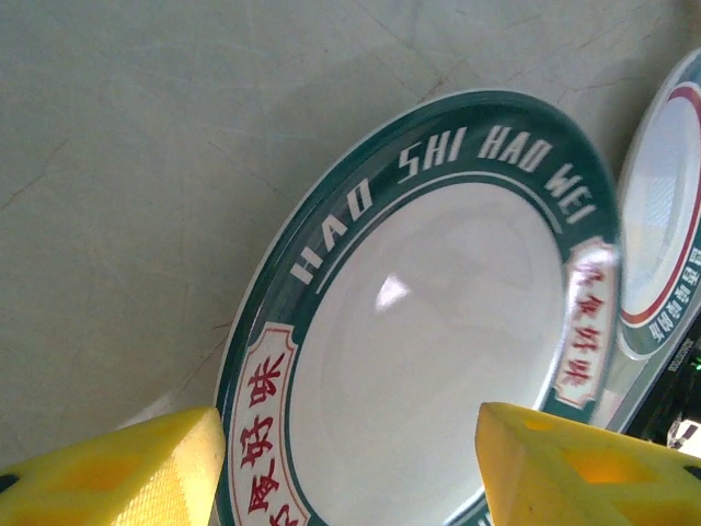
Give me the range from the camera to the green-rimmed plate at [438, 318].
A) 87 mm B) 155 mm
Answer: B) 155 mm
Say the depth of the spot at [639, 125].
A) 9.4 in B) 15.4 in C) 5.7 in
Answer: A) 9.4 in
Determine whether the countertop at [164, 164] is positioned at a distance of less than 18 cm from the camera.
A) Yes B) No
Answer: A) Yes
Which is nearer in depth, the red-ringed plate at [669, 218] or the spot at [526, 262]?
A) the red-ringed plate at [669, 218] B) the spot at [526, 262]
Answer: B) the spot at [526, 262]
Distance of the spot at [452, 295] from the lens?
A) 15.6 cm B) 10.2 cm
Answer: A) 15.6 cm
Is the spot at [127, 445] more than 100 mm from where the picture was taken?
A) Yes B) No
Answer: B) No
